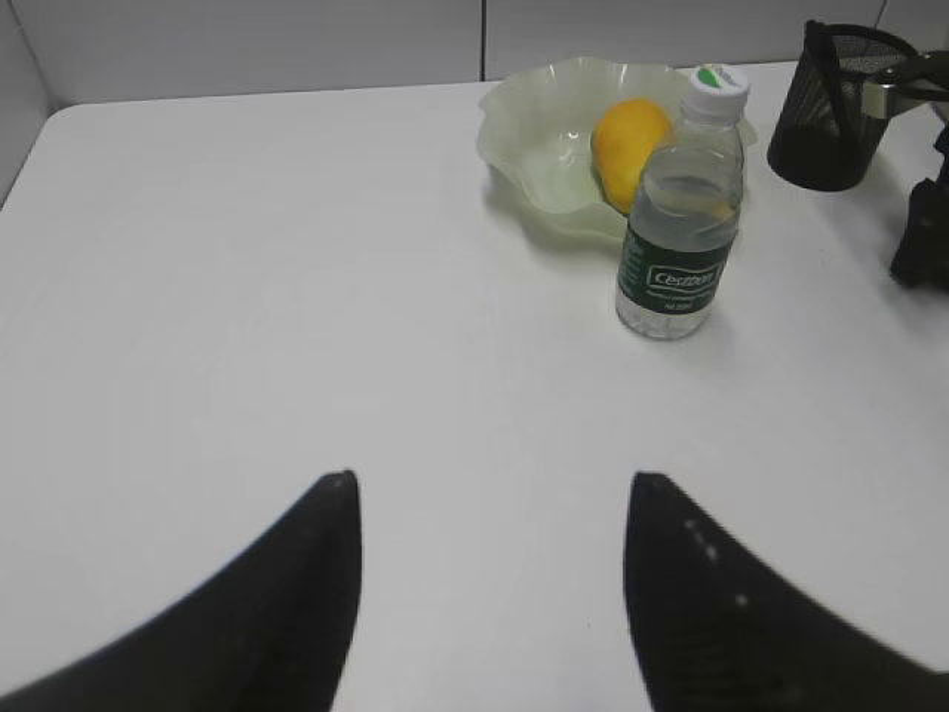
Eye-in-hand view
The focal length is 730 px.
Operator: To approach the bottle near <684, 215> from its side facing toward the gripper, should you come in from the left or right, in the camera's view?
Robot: left
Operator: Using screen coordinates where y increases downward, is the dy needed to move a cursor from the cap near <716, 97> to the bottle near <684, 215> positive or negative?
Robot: positive
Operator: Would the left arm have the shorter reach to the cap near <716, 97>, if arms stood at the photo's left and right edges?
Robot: no
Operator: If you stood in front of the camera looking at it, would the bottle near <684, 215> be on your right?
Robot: no
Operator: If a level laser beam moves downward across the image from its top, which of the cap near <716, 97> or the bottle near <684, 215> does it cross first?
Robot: the cap
